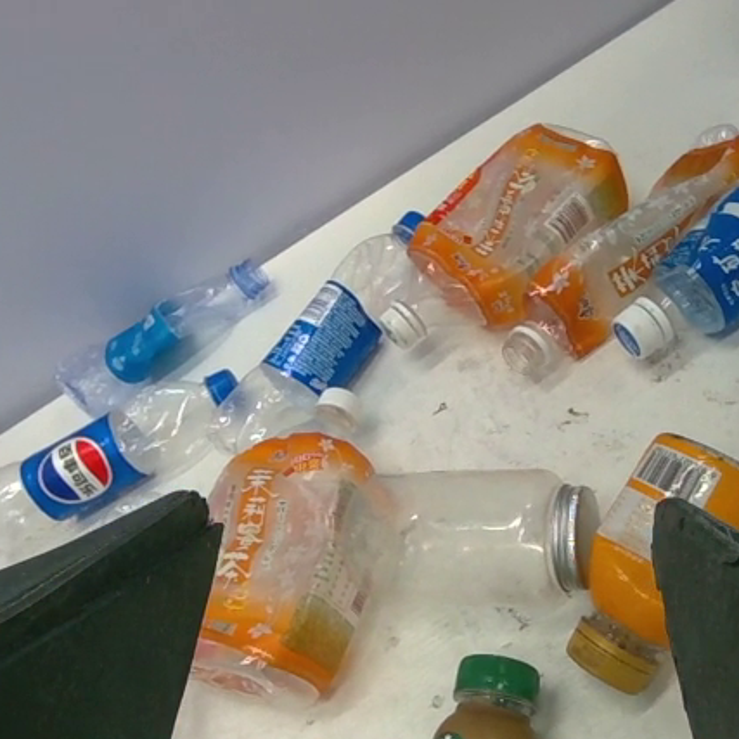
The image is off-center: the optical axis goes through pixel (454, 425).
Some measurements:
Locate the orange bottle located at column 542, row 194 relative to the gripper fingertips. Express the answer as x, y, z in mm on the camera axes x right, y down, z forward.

[64, -172, 355]

